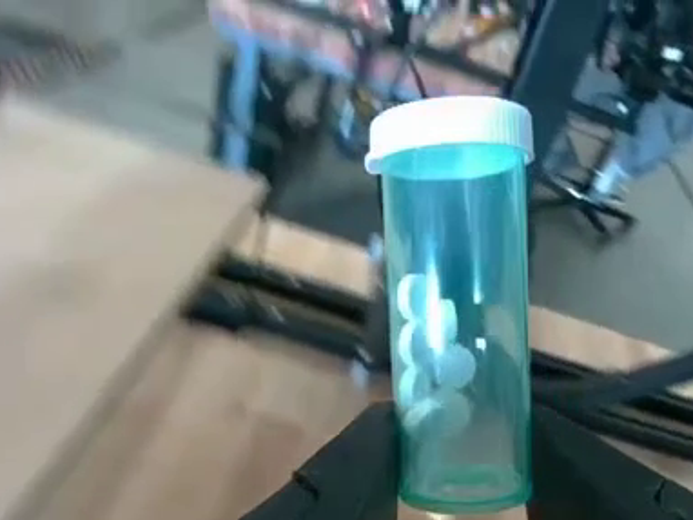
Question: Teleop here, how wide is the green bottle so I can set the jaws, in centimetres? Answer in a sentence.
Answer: To fit around the green bottle, the fingers should spread 2.4 cm.

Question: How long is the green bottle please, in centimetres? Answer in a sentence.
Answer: Lengthwise, the green bottle comes in at around 6.7 cm.

